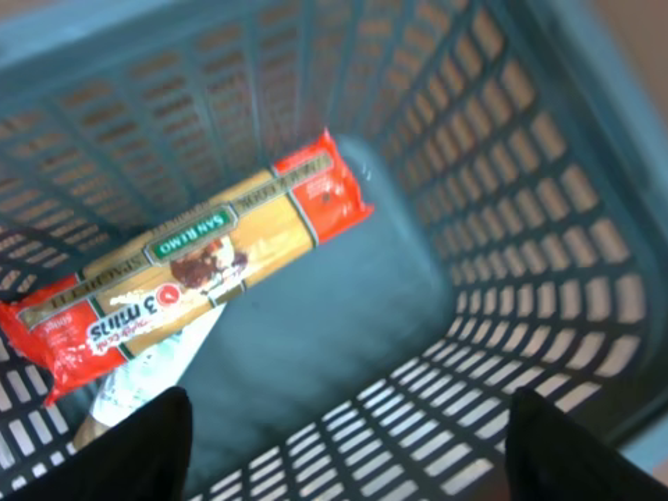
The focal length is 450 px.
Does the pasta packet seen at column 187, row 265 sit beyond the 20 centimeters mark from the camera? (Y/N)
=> Y
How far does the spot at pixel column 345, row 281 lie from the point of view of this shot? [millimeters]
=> 435 millimeters
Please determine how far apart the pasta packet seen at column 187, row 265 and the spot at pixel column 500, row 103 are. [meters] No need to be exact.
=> 0.26 meters
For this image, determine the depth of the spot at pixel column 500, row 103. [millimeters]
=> 278 millimeters
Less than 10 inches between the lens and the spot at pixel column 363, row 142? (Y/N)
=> N
